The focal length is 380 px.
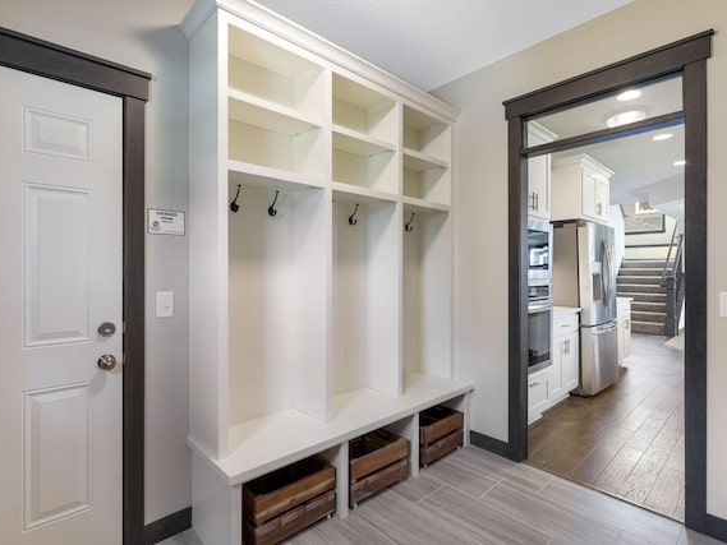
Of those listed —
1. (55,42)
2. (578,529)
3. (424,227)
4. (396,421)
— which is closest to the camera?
(55,42)

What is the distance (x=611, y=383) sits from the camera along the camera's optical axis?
14.3 ft

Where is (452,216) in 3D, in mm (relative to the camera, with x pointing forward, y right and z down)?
(2959, 683, -432)

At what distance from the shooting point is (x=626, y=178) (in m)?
5.36

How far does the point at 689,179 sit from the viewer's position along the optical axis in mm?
1947

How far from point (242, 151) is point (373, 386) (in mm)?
1757

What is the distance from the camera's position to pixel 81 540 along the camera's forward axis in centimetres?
163

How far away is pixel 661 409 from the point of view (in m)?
3.64

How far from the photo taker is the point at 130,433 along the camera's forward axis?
1.74 metres

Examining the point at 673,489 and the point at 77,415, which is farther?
the point at 673,489

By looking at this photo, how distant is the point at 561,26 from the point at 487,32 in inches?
16.9

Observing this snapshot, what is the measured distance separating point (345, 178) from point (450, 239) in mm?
934

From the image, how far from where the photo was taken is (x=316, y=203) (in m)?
2.16

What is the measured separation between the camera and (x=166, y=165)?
1.85 m

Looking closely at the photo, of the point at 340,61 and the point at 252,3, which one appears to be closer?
the point at 252,3

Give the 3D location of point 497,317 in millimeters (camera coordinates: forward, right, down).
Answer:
(2725, 940, 314)

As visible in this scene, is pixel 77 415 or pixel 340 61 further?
pixel 340 61

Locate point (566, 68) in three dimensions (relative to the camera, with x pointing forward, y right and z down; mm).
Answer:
(2393, 1243, -1255)

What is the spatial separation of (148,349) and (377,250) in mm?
1515

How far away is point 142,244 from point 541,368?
313 cm

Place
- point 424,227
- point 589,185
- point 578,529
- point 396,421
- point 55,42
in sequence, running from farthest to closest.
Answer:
1. point 589,185
2. point 424,227
3. point 396,421
4. point 578,529
5. point 55,42

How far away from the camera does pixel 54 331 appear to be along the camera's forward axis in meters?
1.57

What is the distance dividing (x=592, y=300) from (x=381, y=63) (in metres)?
3.10
